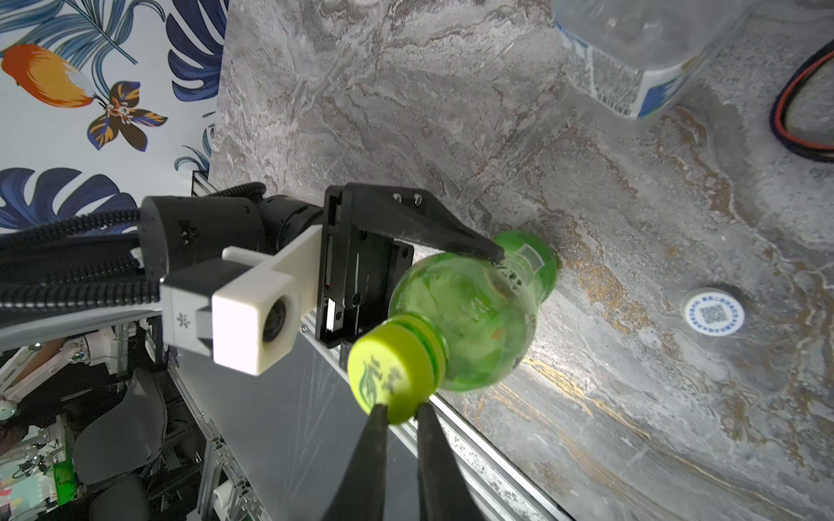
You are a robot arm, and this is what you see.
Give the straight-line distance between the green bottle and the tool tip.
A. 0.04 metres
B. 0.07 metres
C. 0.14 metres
A. 0.04 metres
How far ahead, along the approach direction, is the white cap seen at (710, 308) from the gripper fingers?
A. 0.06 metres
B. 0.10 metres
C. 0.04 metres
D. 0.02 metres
B. 0.10 metres
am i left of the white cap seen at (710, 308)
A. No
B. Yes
B. Yes
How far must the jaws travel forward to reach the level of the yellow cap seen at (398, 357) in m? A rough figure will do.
0.01 metres
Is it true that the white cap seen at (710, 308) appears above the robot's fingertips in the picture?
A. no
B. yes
B. yes
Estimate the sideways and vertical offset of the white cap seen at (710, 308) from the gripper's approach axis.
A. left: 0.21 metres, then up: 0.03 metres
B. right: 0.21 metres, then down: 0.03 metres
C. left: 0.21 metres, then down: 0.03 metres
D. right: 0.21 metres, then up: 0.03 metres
B. right: 0.21 metres, then down: 0.03 metres
